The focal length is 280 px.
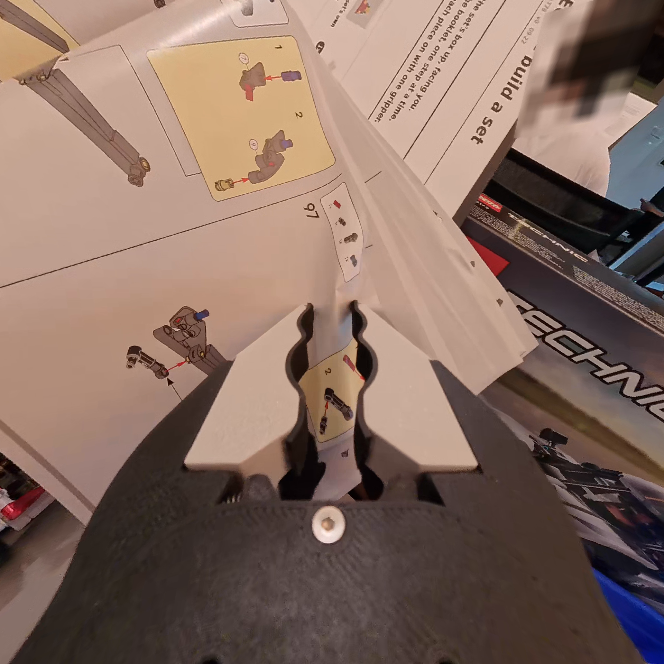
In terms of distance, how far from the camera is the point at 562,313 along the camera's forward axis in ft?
0.504

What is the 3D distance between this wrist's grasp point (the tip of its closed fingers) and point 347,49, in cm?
14.5

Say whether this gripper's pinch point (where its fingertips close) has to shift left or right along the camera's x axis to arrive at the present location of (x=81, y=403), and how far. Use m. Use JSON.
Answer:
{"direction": "left", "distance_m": 0.112}

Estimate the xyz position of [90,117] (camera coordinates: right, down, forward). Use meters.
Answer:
(-0.097, -0.086, 0.112)

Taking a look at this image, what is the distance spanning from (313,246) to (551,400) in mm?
178

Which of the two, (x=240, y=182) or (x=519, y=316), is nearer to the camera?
(x=240, y=182)

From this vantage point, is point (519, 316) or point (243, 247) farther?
point (519, 316)

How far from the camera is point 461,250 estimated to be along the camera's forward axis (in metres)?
0.155

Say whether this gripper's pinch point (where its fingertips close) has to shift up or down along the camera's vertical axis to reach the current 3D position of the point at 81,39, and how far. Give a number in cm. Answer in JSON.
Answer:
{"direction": "up", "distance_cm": 11.4}

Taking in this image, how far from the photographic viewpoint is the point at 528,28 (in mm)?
152

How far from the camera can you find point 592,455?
183 mm

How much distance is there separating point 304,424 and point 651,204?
5.861m

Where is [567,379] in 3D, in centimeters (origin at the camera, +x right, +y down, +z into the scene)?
(14.3, 2.9, 16.9)

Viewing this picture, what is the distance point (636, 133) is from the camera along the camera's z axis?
4.727m

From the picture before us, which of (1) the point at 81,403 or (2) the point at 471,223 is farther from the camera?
(2) the point at 471,223

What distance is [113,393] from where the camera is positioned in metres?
0.128

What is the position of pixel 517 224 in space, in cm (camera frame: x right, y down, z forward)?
(12.0, -6.9, 18.0)

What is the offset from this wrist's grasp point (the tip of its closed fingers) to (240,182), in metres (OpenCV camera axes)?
(-0.044, -0.057, -0.020)

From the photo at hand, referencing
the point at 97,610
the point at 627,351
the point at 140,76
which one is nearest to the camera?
the point at 97,610

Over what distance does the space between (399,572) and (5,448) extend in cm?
16.1

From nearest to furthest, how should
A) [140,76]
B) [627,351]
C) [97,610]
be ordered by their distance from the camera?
[97,610]
[140,76]
[627,351]

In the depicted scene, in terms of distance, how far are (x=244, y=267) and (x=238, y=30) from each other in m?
0.110

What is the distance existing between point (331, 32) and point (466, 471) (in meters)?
0.226

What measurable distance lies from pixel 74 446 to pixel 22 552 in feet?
0.555

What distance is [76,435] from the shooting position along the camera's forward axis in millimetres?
124

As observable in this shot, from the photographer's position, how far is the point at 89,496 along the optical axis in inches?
4.95

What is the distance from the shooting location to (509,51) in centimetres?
15.3
